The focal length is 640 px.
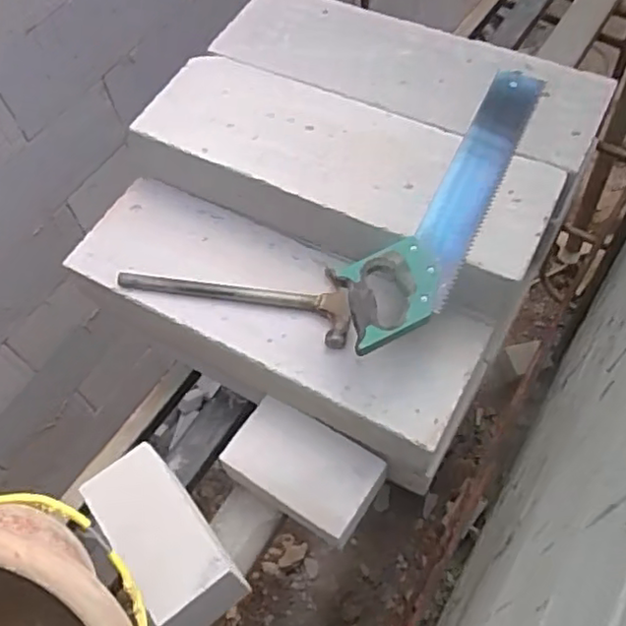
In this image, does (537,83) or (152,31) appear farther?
(152,31)

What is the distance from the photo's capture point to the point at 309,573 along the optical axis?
2520 mm

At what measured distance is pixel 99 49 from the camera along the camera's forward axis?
163.5 centimetres

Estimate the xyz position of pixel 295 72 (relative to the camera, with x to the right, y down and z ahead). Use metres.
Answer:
(-0.029, -0.407, 1.091)

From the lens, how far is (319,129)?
3.148ft

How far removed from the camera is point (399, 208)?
878 millimetres

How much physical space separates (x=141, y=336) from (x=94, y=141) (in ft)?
2.467

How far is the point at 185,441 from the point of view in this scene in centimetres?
106.6

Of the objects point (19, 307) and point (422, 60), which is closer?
point (422, 60)

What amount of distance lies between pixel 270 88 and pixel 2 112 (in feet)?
2.685

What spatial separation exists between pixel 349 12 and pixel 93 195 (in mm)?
971

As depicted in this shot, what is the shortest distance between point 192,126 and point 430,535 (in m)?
2.246

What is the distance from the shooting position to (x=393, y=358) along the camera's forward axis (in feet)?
2.860

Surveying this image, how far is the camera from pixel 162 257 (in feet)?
3.215

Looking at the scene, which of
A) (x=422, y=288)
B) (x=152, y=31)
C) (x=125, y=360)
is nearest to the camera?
(x=422, y=288)

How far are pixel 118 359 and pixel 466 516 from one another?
1.584 meters

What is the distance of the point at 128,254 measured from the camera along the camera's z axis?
3.239 ft

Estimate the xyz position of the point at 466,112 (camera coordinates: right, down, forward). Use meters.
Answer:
(0.229, -0.299, 0.963)

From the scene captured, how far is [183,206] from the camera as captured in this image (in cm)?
102.6

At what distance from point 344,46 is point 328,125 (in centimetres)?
21.8

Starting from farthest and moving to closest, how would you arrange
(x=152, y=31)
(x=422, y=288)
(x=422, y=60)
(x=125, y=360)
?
(x=125, y=360), (x=152, y=31), (x=422, y=60), (x=422, y=288)

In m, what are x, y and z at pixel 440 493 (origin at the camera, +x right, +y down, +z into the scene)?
(0.558, 0.790, 2.821)
